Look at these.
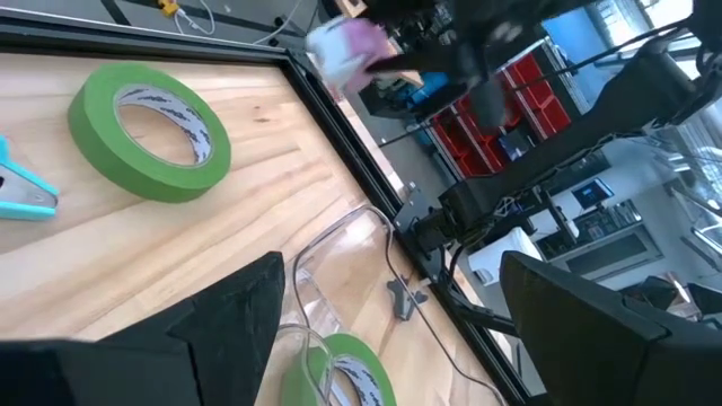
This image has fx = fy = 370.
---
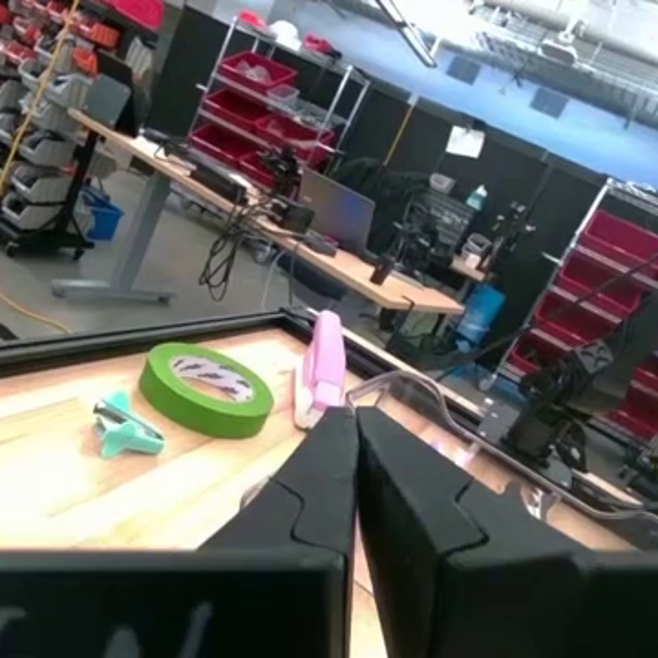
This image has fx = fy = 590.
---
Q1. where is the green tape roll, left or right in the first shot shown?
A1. left

